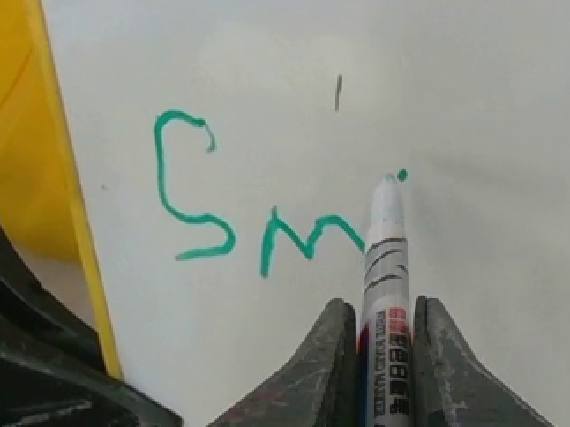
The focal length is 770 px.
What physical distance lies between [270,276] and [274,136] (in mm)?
51

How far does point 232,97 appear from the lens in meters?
0.237

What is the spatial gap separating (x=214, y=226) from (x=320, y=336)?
0.147 m

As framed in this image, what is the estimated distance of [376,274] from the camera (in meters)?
0.156

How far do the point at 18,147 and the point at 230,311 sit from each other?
25.0cm

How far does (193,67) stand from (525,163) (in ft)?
0.341

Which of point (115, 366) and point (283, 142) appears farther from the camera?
point (115, 366)

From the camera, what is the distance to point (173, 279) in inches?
11.05

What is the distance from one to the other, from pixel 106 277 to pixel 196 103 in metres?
0.085

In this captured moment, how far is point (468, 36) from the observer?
7.73 inches

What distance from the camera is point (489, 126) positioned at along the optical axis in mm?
204

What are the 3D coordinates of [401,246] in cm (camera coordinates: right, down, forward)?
(2.6, 0.7, 16.6)

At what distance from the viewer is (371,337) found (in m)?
0.132

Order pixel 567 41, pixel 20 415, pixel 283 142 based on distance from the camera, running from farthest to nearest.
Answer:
pixel 20 415 > pixel 283 142 > pixel 567 41

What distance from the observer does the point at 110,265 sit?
290 mm

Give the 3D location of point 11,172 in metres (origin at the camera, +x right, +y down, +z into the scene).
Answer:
(-0.156, -0.024, 0.473)

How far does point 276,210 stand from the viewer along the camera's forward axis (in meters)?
0.249

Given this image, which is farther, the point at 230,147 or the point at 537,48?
the point at 230,147

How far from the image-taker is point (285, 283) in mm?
260

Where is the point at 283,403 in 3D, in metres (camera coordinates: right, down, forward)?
(0.000, 0.023, 0.093)

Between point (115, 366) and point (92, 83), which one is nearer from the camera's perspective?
point (92, 83)

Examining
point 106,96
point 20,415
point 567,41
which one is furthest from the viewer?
point 20,415

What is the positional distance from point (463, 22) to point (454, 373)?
0.121 metres
